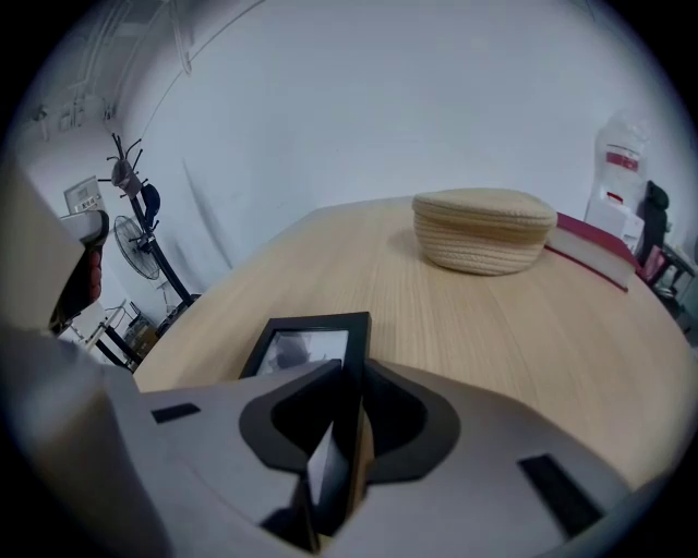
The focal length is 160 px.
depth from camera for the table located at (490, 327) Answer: 13.4 cm or so.
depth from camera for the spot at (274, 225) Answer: 95.3 cm or so.
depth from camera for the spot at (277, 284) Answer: 28.0 cm or so.
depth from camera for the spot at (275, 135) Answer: 62.8 cm or so.
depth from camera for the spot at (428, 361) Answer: 12.7 cm or so.
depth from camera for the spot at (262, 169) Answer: 74.8 cm or so.
